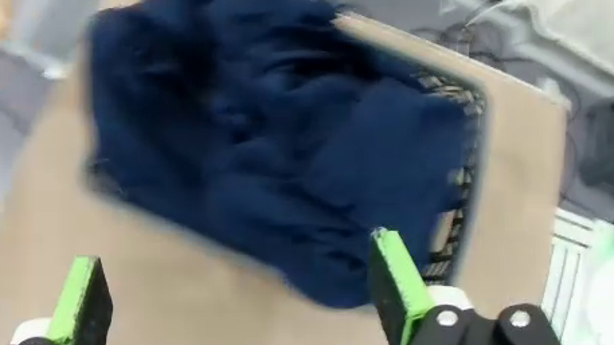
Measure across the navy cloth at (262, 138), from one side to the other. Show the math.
True span ≈ 20.3 cm
Opposite edges: (210, 238), (332, 7)
Apparent span = √((332 - 210)² + (238 - 7)²) = 261 px
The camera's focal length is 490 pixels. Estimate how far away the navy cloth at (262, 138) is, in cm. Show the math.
Distance from the camera = focal length · true span / apparent span = 490 · 20.3 / 261 = 38.1 cm
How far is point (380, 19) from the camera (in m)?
1.62
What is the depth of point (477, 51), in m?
1.59
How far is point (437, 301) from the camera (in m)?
0.10
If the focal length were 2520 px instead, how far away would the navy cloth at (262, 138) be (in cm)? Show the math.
Distance from the camera = focal length · true span / apparent span = 2520 · 20.3 / 261 = 196.0 cm
